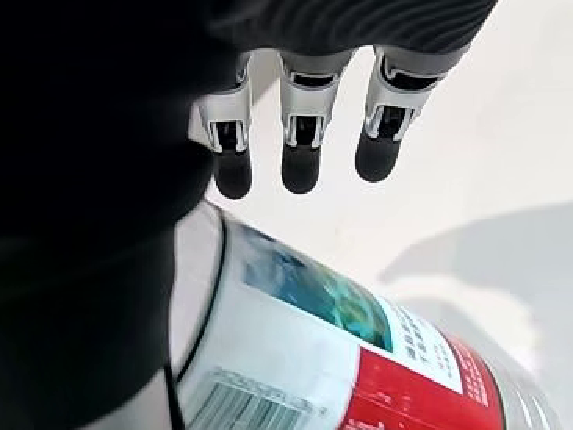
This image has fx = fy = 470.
* **depth to the bottle at [367, 402]:** 112 millimetres
* **depth to the point at [492, 229]:** 259 millimetres
* **depth to the point at [414, 397]:** 119 millimetres
* **depth to the point at [273, 377]:** 102 millimetres
* **depth to the point at [168, 347]:** 74 millimetres
